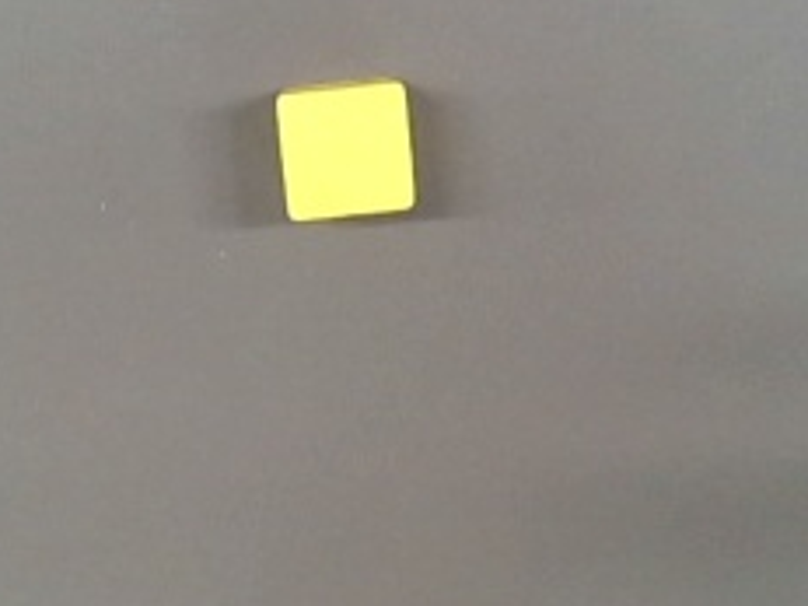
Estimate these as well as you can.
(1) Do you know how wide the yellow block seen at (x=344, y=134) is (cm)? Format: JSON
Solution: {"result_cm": 5.0}
